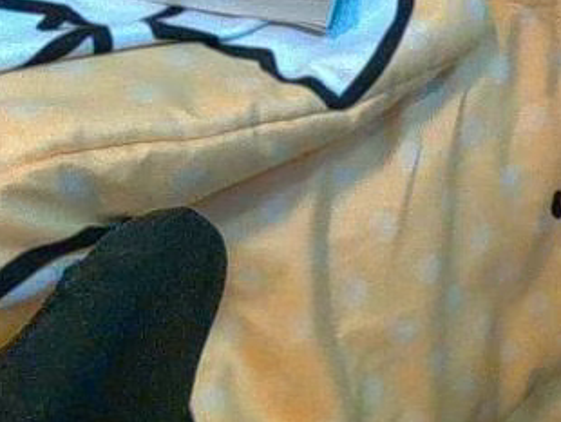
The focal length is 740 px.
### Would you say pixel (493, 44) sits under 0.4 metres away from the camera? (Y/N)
Y

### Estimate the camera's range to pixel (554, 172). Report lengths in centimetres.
Looks like 28.8 centimetres.

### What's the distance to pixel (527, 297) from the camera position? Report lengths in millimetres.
307 millimetres or so.

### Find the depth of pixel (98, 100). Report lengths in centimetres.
Pixel (98, 100) sits about 20.9 centimetres away.

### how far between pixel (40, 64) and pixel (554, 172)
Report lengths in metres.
It comes to 0.193 metres.

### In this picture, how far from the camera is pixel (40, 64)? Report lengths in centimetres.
That's 22.1 centimetres.

